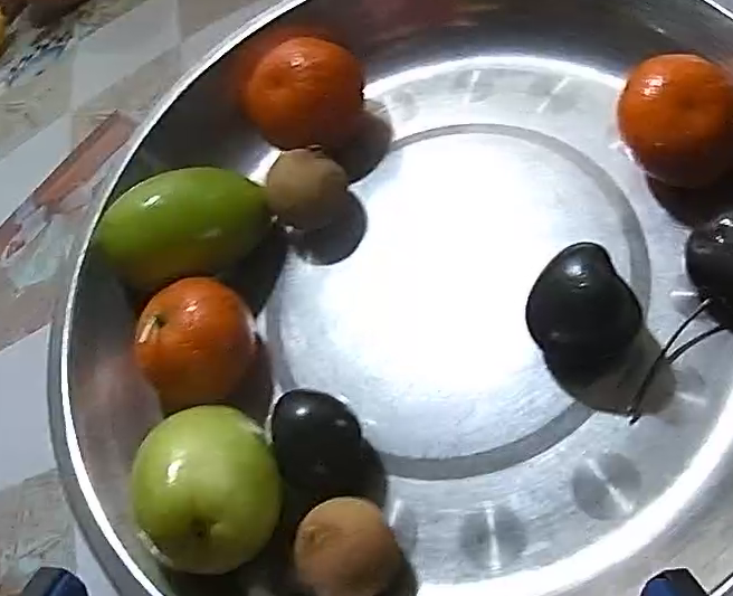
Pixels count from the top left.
Distance of the spot at <444, 340> from camera < 10 in? Yes or no?
Yes
From the camera, how far is the spot at <451, 157>? Tell me briefly.
Maybe 8.7 in.
What's the camera's distance to the round steel basin located at <702, 528>? Tell me briefly.
5.3 in.
Let me know how far beyond the spot at <725, 466> the spot at <400, 293> sits along the viewing direction. Tell me briefly.
2.3 in more distance.
Estimate how far from the lens the spot at <608, 309> is. Tell me briefly.
It's about 6.2 in away.
Find the distance between the spot at <258, 529> and the camera. Tell me briefly.
Its depth is about 5.9 in.
Estimate depth: the spot at <679, 351>. Tell me briefly.
I'd say 6.5 in.
Judging from the image, how far is the spot at <608, 309> from the round steel basin located at <702, 528>? Tell me briefly.
It comes to 2.2 in.
